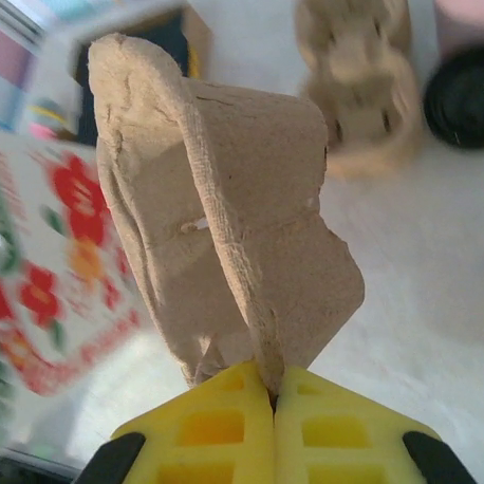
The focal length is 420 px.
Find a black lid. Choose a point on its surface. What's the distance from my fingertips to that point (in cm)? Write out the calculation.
Where the fingertips would meet: at (273, 388), depth ≈ 9.3 cm
Black lid: at (481, 92), depth ≈ 36.7 cm
Ahead = object depth - fingertip depth = 36.7 - 9.3 = 27.4 cm
Right of the fingertips ≈ 19.0 cm
Down from the fingertips ≈ -15.9 cm
Distance = √(ahead² + right² + down²) = √(27.4² + 19.0² + (-15.9)²) = 36.9 cm
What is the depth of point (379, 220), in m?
0.41
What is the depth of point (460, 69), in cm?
37.0
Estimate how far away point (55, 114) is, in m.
0.65
